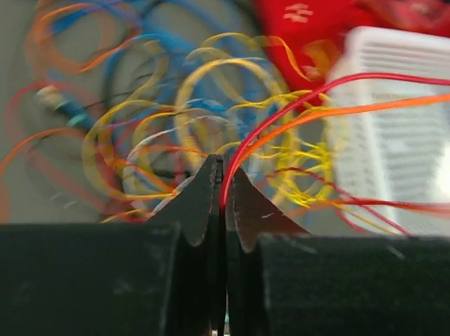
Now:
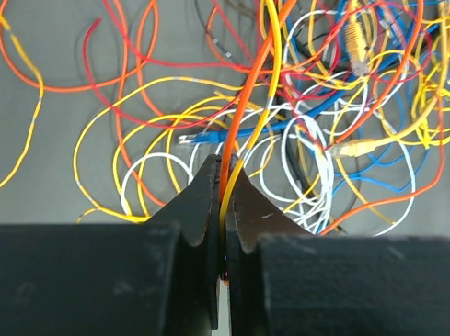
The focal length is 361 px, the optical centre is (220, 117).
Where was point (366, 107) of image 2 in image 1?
hidden
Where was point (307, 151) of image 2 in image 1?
hidden
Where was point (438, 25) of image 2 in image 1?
[275, 104]
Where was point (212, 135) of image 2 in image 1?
hidden
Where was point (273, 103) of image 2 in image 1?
hidden
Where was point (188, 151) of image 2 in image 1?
hidden
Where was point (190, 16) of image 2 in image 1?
[30, 184]
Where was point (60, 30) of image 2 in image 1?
out of view
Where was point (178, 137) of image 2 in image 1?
hidden
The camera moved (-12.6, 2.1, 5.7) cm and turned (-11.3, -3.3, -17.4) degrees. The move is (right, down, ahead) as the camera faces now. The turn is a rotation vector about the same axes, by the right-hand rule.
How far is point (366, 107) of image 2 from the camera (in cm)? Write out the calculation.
Match in image 1: hidden, so can't triangulate
Depth by eye ~ 34.7 cm
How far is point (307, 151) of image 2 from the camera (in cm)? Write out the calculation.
Match in image 1: hidden, so can't triangulate
Depth by eye ~ 31.9 cm
